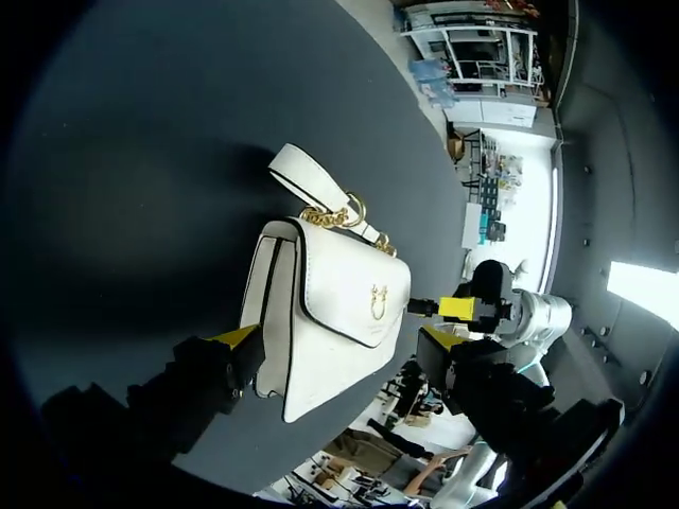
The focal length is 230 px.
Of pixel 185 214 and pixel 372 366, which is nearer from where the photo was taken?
pixel 185 214

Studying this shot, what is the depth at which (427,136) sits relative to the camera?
451 millimetres

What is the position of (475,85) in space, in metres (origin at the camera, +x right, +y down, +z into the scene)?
(2.301, -2.824, 2.443)

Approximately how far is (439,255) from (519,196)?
4.261 metres

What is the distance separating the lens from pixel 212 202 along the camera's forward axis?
12.7 centimetres

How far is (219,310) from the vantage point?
14.1cm

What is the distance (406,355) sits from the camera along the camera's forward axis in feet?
2.060

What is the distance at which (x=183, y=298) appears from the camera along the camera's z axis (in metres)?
0.117

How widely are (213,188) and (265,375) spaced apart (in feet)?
0.431

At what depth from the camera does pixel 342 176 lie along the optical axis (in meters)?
0.228

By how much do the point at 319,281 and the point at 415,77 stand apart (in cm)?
341.9

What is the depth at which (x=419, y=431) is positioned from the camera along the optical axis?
3.211 m

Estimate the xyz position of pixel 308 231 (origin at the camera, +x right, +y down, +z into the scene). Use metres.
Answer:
(-0.019, -0.013, 0.135)

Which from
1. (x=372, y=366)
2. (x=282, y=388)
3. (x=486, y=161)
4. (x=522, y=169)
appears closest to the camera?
(x=282, y=388)

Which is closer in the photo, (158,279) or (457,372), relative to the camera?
(457,372)

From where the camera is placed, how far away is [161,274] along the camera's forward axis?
0.104 m

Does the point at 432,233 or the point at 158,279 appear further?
the point at 432,233

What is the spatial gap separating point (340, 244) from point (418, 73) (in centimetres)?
337.3

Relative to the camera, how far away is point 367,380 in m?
0.391

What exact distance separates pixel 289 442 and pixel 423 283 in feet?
1.670

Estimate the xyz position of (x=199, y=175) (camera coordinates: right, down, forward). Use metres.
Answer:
(-0.087, -0.049, 0.115)

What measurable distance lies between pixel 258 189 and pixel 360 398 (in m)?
0.427

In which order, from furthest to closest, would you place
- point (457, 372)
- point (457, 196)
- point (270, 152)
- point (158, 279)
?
1. point (457, 196)
2. point (270, 152)
3. point (158, 279)
4. point (457, 372)
